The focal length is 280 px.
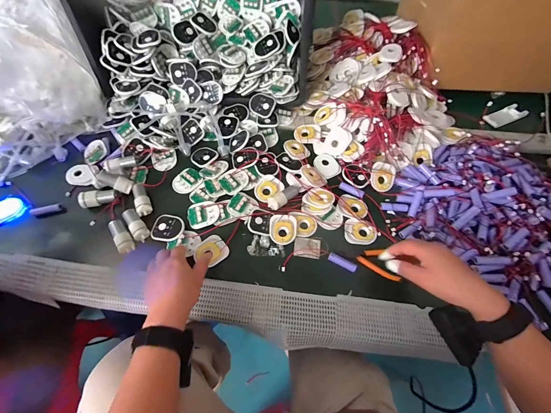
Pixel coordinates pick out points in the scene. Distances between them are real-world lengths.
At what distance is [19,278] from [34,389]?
32.8 centimetres

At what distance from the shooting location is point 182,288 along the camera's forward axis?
14.90 inches

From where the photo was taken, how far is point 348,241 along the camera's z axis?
1.684 ft

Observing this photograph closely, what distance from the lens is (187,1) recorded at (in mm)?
622

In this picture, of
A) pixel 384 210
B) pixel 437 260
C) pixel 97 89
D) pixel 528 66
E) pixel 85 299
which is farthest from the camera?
pixel 528 66

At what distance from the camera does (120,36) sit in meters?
0.60

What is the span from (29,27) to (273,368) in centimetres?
118.1

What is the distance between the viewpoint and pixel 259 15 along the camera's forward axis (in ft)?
2.12

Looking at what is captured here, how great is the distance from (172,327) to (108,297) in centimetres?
18.7

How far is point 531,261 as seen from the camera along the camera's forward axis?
1.498ft

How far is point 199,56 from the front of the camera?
62.0 centimetres

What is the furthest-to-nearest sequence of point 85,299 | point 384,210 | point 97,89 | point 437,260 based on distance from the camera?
1. point 97,89
2. point 384,210
3. point 85,299
4. point 437,260

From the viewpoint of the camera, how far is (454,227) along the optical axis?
48.9 cm

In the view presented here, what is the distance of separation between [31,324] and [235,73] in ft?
2.41

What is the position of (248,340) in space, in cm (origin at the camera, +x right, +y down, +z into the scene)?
(-10.3, 51.5, 107.4)

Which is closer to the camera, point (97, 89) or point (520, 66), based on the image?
point (97, 89)

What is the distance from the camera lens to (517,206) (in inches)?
18.80

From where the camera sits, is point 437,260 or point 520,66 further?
point 520,66

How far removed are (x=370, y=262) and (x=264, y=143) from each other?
32.4 cm

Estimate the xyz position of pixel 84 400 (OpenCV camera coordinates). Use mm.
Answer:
(-241, 246, 355)

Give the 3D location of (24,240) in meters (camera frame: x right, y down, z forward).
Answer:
(-0.457, 0.062, 0.511)

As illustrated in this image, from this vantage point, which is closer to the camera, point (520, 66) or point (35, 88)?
point (35, 88)

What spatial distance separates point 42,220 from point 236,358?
2.675 ft
